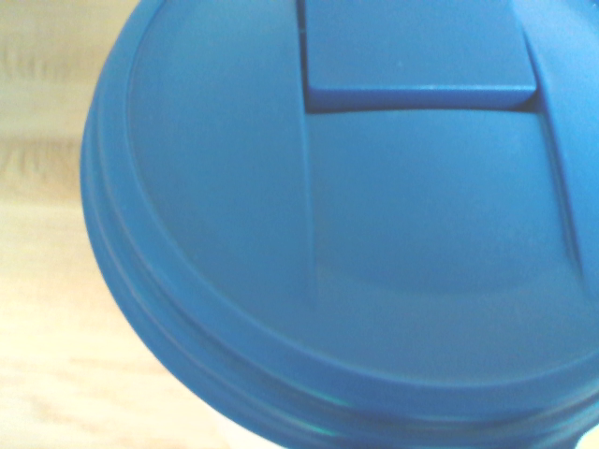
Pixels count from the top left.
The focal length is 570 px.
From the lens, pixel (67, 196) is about 0.40 m away.
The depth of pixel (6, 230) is 0.39 m.
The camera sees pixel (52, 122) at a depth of 0.42 m.
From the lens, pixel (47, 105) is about 0.43 m away.
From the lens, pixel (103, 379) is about 0.36 m away.
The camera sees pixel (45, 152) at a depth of 0.41 m.
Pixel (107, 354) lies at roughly 0.36 m from the camera.
